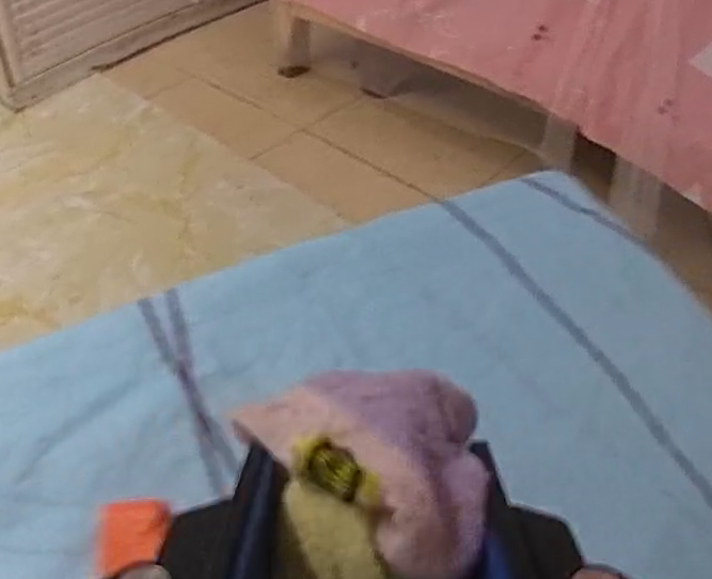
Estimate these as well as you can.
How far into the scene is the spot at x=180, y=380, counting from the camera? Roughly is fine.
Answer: around 270 millimetres
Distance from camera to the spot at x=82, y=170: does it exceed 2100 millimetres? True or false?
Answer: false
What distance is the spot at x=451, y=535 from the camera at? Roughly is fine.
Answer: around 86 millimetres
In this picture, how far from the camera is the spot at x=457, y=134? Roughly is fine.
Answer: around 1733 millimetres
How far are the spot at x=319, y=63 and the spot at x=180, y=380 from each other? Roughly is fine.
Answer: around 1880 millimetres
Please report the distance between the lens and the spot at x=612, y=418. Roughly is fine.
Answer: around 261 millimetres
